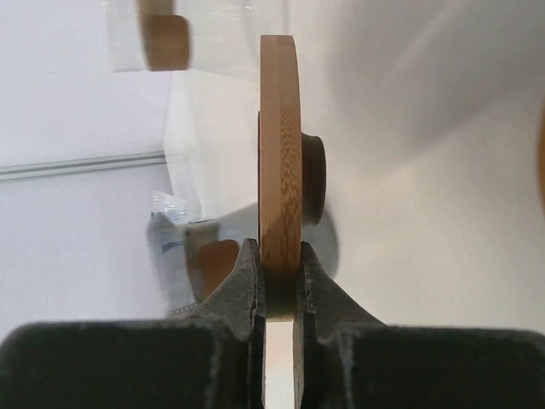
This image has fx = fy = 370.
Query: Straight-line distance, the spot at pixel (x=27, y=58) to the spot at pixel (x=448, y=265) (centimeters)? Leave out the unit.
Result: 72.5
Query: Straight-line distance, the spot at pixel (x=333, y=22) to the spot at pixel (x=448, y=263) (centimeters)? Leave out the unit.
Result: 16.9
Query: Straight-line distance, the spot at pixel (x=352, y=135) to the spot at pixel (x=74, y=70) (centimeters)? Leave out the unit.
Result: 63.3
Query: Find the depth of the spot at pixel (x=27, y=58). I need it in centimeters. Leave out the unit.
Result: 62.9
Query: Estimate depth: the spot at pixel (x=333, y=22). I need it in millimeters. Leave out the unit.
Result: 241
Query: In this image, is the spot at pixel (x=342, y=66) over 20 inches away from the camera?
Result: No.
